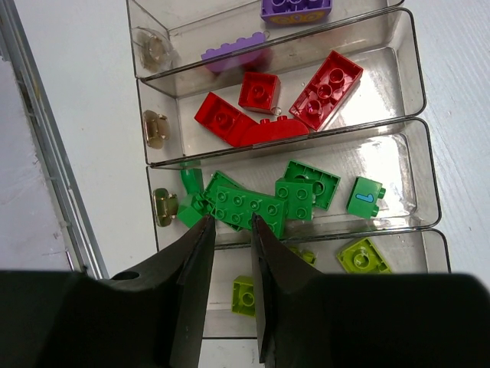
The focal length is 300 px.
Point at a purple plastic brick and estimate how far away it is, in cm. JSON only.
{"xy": [278, 11], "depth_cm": 27.9}
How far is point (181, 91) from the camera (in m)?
0.316
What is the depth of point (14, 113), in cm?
40.6
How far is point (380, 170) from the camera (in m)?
0.270
